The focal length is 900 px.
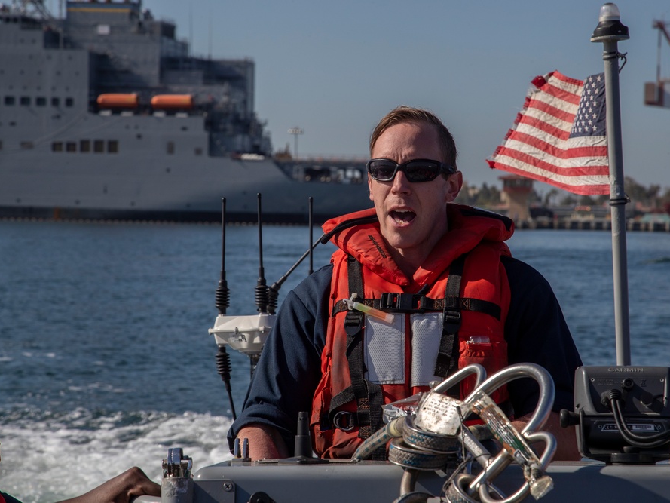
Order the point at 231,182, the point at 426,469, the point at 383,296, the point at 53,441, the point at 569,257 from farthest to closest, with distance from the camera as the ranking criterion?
the point at 231,182 > the point at 569,257 > the point at 53,441 > the point at 383,296 > the point at 426,469

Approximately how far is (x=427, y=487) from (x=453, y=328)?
846 millimetres

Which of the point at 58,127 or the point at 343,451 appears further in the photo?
the point at 58,127

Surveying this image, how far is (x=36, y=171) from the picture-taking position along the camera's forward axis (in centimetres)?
7073

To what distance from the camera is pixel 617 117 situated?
3.93 m

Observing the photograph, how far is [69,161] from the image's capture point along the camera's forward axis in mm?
70703

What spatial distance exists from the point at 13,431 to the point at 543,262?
3614 cm

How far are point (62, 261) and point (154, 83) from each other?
117 ft

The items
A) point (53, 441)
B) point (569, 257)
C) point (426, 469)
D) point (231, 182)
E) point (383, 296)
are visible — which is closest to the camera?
point (426, 469)

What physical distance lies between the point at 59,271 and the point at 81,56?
39.5m

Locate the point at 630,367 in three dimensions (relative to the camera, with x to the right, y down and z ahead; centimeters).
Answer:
(70, 28, 214)

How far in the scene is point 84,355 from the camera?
17.5 m

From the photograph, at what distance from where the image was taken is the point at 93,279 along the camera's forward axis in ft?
111

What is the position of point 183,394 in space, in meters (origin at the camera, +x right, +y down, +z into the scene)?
(-2.26, 2.14, 13.48)

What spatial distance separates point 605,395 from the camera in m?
2.09

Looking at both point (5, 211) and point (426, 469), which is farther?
point (5, 211)

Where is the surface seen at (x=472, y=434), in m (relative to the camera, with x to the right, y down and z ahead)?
(0.27, 0.36, 1.76)

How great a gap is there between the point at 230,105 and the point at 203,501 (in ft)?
238

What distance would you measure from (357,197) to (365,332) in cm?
6603

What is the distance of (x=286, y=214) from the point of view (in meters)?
69.5

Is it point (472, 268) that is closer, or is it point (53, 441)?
point (472, 268)

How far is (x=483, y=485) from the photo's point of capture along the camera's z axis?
65.9 inches

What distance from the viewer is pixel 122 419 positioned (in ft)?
37.3
